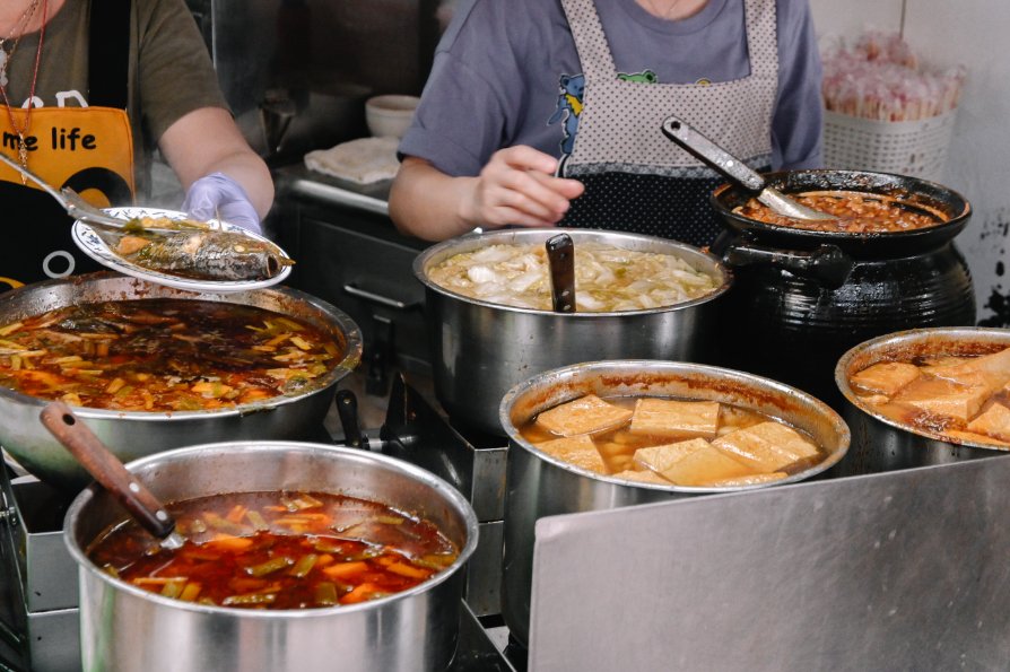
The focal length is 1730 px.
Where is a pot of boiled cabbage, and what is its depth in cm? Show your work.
Location: (538, 337)
Edges: (432, 330), (730, 282)
Size in pixels = sqrt((730 - 432)^2 + (330 - 282)^2) = 302 px
True size: about 32.9 cm
Depth = focal length * true size / size in pixels = 1730 * 32.9 / 302 = 188.5 cm
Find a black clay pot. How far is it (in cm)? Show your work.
Location: (836, 281)
Edges: (723, 313), (954, 245)
Size in pixels = sqrt((954 - 723)^2 + (313 - 245)^2) = 241 px
True size: about 26.0 cm
Depth = focal length * true size / size in pixels = 1730 * 26.0 / 241 = 186.6 cm
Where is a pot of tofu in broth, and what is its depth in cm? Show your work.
Location: (645, 445)
Edges: (506, 479), (825, 404)
Size in pixels = sqrt((825 - 506)^2 + (479 - 404)^2) = 328 px
True size: about 31.6 cm
Depth = focal length * true size / size in pixels = 1730 * 31.6 / 328 = 166.7 cm
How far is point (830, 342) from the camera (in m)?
1.868
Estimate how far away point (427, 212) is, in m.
2.450
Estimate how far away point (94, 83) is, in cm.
245.1
